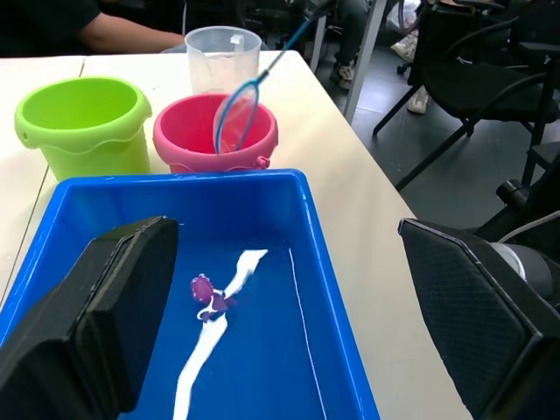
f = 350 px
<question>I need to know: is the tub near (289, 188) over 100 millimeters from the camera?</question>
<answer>yes</answer>
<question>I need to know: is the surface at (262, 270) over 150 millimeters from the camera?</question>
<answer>yes</answer>
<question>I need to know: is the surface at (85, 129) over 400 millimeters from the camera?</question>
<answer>no</answer>
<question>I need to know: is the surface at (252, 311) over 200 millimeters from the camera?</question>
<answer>yes</answer>
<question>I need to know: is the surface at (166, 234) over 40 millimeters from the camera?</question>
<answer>yes</answer>
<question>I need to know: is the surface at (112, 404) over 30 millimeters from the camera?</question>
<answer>yes</answer>
